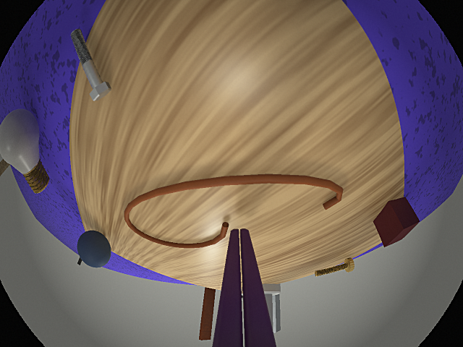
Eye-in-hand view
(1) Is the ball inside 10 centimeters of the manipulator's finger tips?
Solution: no
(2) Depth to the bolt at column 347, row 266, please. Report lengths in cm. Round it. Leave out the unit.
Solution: 17
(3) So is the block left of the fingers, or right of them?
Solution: right
